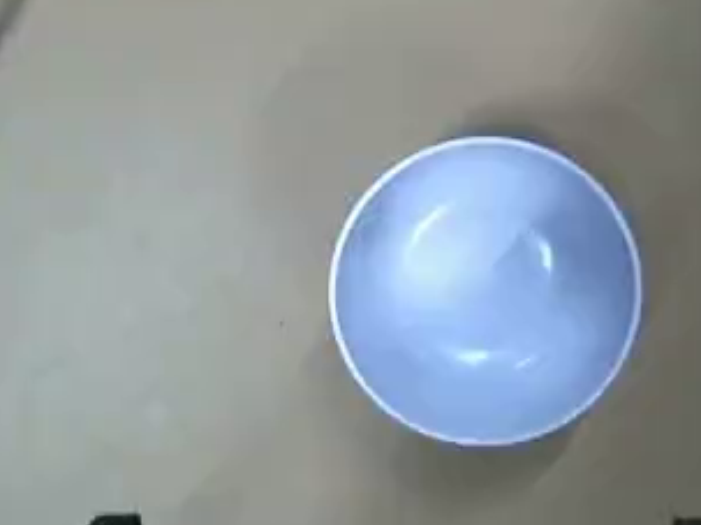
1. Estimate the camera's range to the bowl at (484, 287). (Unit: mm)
roughly 442 mm
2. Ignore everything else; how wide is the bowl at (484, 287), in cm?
roughly 14.0 cm
